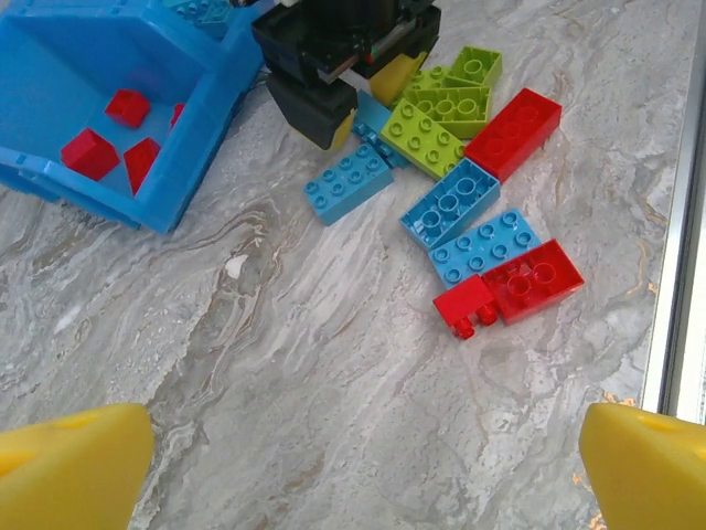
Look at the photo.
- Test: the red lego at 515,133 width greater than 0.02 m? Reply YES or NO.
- YES
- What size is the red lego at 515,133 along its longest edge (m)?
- approx. 0.065 m
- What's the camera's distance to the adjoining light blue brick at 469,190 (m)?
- approx. 0.296 m
